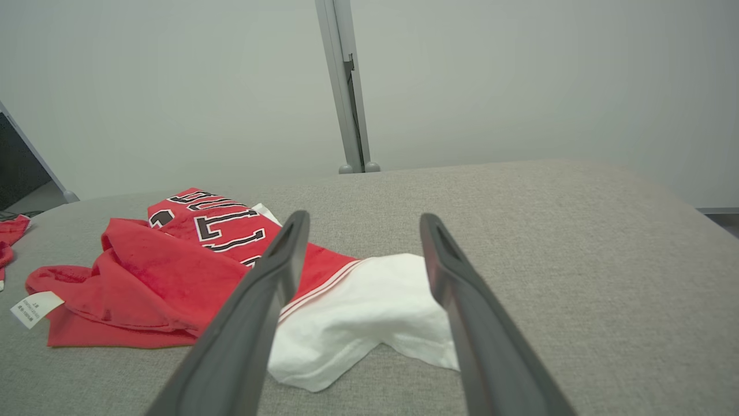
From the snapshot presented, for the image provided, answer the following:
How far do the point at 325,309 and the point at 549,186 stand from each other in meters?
0.310

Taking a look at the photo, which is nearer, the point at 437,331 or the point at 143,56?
the point at 437,331

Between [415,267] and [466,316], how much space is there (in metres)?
0.135

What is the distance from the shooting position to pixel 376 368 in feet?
0.619

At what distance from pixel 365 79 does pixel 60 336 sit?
61.5 cm

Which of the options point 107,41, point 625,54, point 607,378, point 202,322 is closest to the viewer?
point 607,378

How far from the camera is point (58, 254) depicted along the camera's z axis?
358 mm

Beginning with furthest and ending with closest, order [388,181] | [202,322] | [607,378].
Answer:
[388,181], [202,322], [607,378]

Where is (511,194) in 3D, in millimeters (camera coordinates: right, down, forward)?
(172, -13, 335)

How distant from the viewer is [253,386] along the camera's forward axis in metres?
0.060

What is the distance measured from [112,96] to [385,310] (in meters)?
0.916

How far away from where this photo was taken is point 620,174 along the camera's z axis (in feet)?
1.164

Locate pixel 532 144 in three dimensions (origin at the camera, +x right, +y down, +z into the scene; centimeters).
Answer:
(38.6, -14.2, 65.2)

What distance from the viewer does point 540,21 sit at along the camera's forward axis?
52.3 centimetres

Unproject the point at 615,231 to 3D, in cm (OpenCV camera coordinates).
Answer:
(24.0, 2.6, 26.4)

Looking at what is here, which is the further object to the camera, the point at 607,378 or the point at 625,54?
the point at 625,54

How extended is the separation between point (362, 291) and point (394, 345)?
0.044 meters

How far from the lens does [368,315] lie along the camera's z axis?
0.182 meters

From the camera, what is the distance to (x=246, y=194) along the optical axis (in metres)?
0.422

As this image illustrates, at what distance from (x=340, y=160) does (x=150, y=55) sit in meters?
0.503

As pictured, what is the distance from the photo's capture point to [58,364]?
0.219 m

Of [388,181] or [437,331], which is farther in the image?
[388,181]

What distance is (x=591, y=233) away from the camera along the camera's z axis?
0.266m
